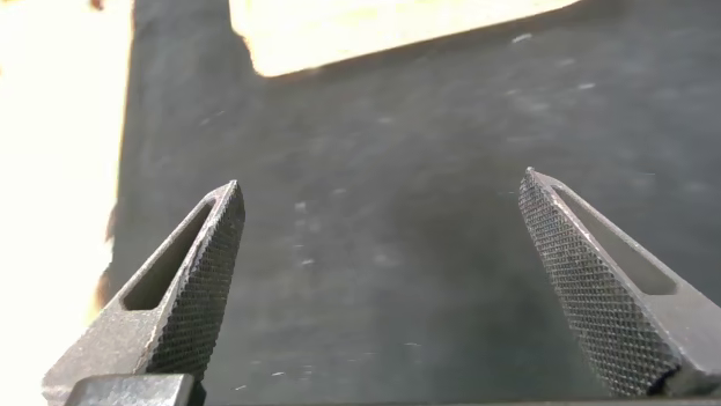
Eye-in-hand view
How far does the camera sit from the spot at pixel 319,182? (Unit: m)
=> 0.384 metres
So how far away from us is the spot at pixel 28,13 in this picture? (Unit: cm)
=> 56.5 centimetres
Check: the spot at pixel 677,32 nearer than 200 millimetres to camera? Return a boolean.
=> false
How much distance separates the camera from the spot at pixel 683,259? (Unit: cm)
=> 31.6 centimetres
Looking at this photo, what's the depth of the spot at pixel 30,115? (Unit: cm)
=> 48.1 centimetres
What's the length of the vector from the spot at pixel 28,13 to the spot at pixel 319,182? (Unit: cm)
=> 58.0 centimetres
